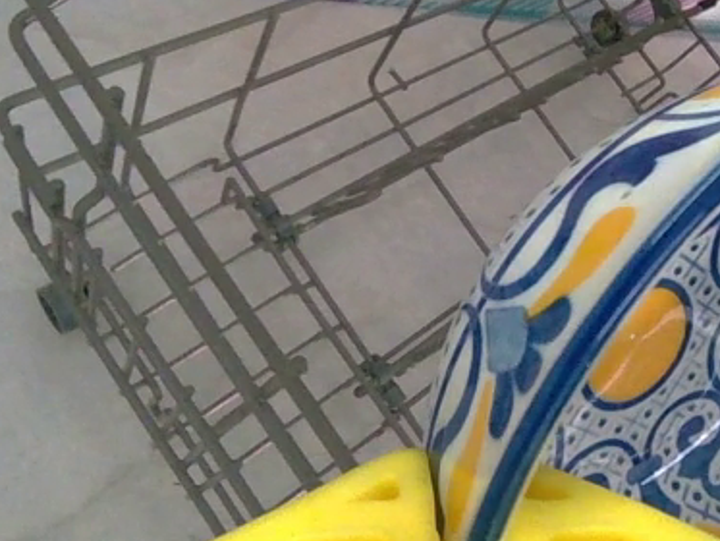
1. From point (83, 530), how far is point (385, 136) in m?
0.293
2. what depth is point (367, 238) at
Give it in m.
0.498
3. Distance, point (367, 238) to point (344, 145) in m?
0.068
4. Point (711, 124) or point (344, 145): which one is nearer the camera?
point (711, 124)
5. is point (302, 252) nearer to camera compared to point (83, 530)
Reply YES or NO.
NO.
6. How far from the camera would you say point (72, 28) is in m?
0.487
